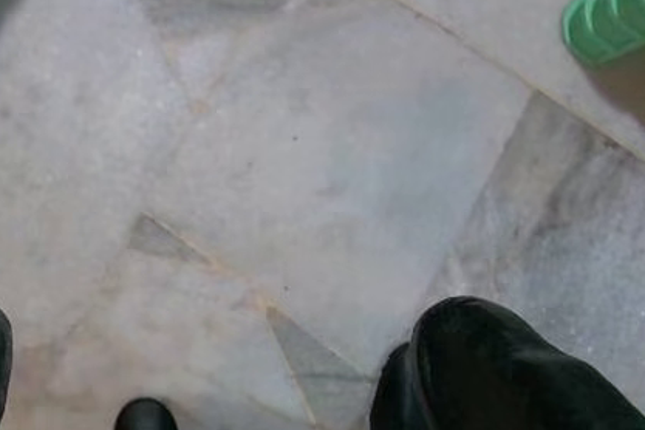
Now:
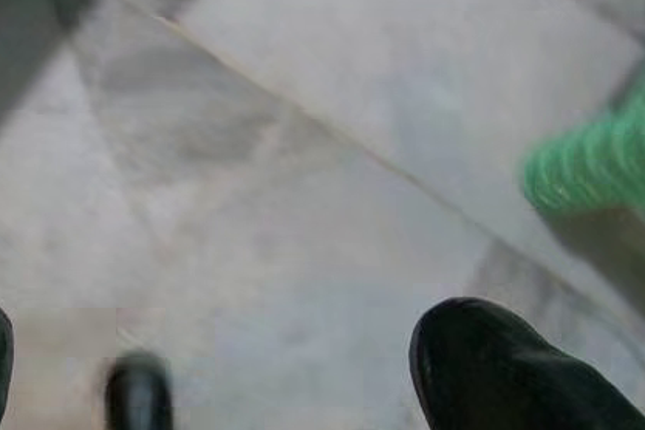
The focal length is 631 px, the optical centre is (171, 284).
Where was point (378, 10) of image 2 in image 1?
out of view
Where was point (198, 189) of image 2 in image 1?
[230, 41]
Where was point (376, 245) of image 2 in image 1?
[412, 97]
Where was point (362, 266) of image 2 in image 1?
[397, 119]
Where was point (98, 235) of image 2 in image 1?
[130, 88]
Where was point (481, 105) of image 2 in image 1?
out of view
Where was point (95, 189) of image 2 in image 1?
[126, 42]
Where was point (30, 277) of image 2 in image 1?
[62, 130]
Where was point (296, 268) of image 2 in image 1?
[330, 120]
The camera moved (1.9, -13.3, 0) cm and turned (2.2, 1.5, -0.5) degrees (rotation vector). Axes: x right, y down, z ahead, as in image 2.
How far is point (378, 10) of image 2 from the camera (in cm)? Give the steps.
In image 1: out of view, so can't triangulate
Estimated depth ≈ 72.5 cm
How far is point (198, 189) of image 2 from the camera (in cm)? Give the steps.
In image 1: (230, 41)
Lens distortion: small
Corrected for the turn = (230, 41) rotated by (-2.2, -1.5, 0.5) degrees = (215, 69)
Disparity in y = 69 − 189 = -120 px
Pixels from centre = 69 − 284 = -215 px
Depth = (focal length × move down − pixels from centre × move ahead) / disparity = (631 × (-13.3) − (-215) × 0) / (-120) = (-8392.3 − 0) / (-120) = -8392.3 / (-120) = 69.9 cm
